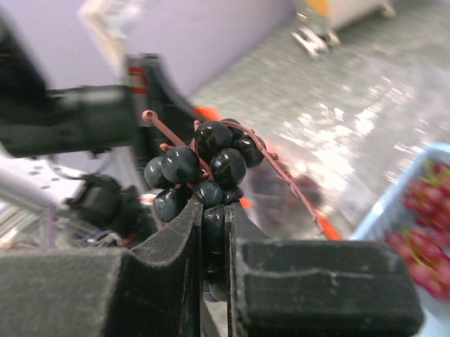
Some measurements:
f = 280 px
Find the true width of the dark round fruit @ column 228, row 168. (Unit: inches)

0.7 inches.

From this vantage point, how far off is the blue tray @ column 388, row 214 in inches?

12.8 inches.

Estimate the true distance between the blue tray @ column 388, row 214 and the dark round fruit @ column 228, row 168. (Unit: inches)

10.7 inches.

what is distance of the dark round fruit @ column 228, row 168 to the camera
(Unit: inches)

5.4 inches.

